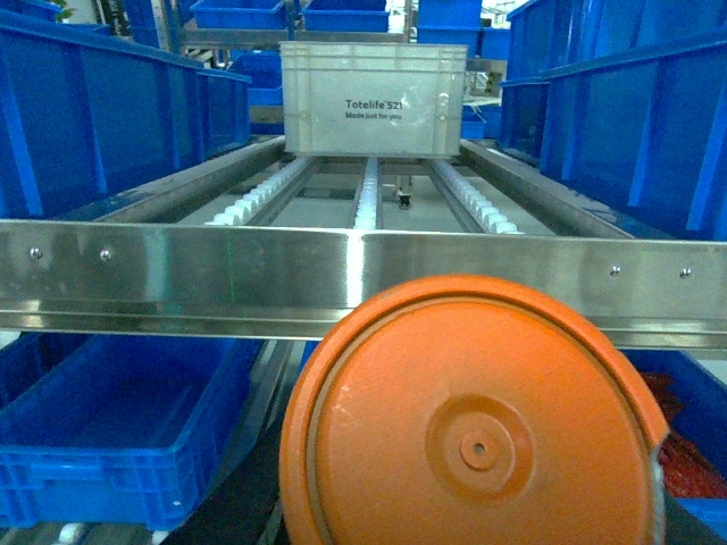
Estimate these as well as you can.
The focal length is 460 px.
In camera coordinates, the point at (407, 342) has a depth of 6.5 centimeters.
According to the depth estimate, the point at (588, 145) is 60.8 centimeters from the camera.
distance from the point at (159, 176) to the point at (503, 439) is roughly 68.4 centimeters
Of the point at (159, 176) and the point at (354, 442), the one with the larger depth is the point at (159, 176).
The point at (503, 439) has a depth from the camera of 6.5 centimeters.
